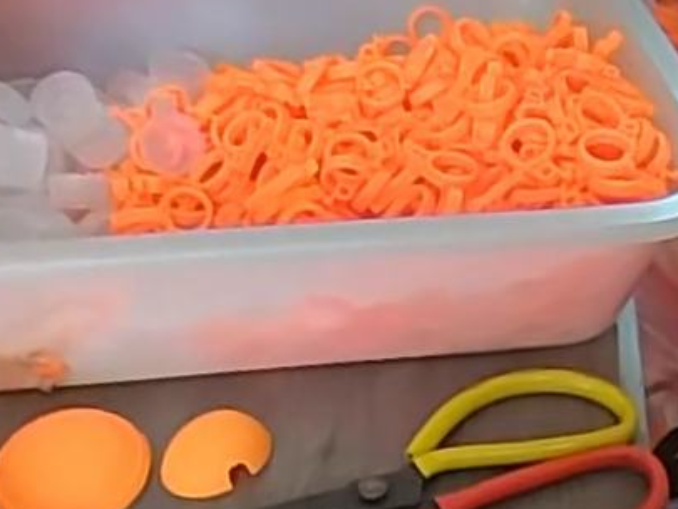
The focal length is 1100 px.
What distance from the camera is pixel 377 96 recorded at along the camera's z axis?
50.9 centimetres

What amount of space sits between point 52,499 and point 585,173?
23.4cm

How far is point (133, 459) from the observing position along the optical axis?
41.8 cm

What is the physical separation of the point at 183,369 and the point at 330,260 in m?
0.10

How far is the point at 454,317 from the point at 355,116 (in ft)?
0.40

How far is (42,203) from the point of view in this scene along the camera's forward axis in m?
0.52

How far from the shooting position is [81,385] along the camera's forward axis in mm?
456

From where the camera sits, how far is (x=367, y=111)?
510 millimetres

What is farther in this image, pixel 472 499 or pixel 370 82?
pixel 370 82

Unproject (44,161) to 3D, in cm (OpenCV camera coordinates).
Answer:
(-13.2, -4.2, 52.4)

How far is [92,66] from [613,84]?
32.1 centimetres

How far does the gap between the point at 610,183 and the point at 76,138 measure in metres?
0.26

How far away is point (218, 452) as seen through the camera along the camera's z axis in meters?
0.41

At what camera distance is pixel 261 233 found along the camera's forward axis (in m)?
0.38

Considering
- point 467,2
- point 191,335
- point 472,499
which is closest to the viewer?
point 472,499

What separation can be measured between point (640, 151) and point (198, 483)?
0.708ft

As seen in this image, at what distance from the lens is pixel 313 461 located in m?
0.42

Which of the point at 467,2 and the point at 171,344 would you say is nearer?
the point at 171,344

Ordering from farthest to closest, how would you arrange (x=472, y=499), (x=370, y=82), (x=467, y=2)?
(x=467, y=2), (x=370, y=82), (x=472, y=499)

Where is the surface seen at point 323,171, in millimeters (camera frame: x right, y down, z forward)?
(-6, -37, 496)

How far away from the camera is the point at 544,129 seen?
0.45 metres

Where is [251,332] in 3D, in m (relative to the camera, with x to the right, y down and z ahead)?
(-0.033, 0.030, 0.434)
